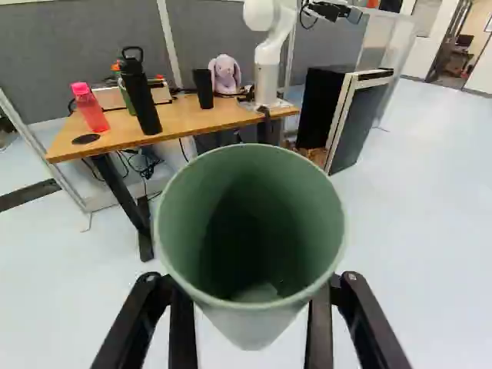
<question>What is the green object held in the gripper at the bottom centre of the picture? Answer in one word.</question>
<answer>Cup</answer>
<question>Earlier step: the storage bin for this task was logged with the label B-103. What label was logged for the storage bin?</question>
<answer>The storage bin was logged with the label B-103.</answer>
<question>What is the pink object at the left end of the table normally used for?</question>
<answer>It is normally used for holding a drink.</answer>
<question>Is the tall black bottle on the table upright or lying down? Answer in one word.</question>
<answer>Upright</answer>
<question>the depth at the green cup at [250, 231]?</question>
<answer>approx. 16cm</answer>
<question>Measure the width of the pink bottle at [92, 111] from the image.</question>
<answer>approx. 7cm</answer>
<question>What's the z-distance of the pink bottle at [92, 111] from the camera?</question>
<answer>approx. 66cm</answer>
